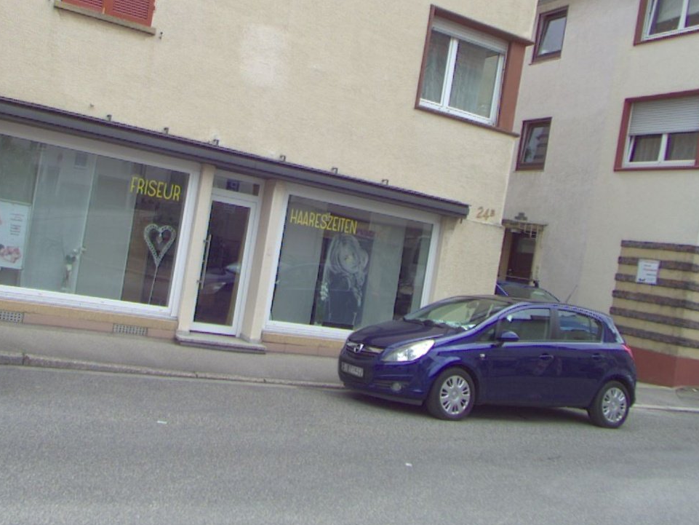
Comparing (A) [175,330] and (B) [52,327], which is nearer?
(B) [52,327]

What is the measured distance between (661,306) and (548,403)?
8.64 metres

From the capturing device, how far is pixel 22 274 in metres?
9.33

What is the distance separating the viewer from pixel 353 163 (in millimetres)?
11584

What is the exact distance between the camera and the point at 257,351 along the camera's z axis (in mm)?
10687

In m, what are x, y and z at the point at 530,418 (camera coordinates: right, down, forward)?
(2.25, 1.90, 9.60)

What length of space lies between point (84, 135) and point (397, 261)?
587 centimetres

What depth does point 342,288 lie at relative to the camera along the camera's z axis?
39.8ft

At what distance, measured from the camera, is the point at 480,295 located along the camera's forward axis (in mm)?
13121

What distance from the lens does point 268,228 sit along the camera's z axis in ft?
35.8

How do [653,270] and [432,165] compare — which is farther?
[653,270]

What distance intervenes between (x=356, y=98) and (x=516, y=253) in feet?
34.3

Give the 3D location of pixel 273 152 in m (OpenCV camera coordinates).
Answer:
(-1.18, -1.61, 10.83)

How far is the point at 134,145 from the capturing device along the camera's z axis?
9.45m

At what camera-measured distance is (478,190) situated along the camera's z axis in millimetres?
12936

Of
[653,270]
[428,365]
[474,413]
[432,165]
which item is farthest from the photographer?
[653,270]

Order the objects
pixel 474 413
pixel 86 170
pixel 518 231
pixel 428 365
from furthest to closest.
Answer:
pixel 518 231 > pixel 86 170 > pixel 474 413 > pixel 428 365

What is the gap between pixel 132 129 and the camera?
31.6ft

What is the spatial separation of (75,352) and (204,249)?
2893 mm

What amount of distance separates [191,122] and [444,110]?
464 centimetres

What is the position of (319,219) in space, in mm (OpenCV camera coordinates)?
(-508, -672, 11787)

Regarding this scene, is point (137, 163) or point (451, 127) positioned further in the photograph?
point (451, 127)

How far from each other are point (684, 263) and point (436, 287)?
6520mm
